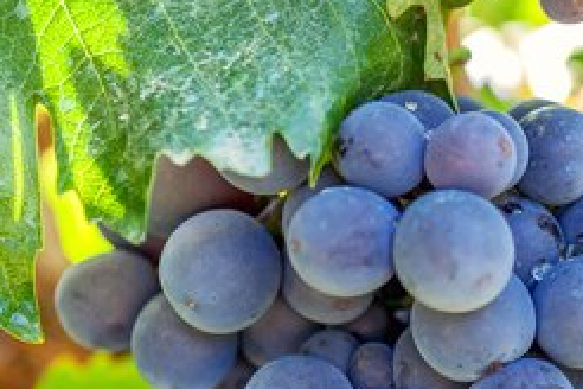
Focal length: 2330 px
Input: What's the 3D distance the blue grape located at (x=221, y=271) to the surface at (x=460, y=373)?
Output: 3.4 centimeters
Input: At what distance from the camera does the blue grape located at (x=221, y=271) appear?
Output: 29.2 centimeters
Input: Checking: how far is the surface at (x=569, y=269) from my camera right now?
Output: 28.9 centimeters
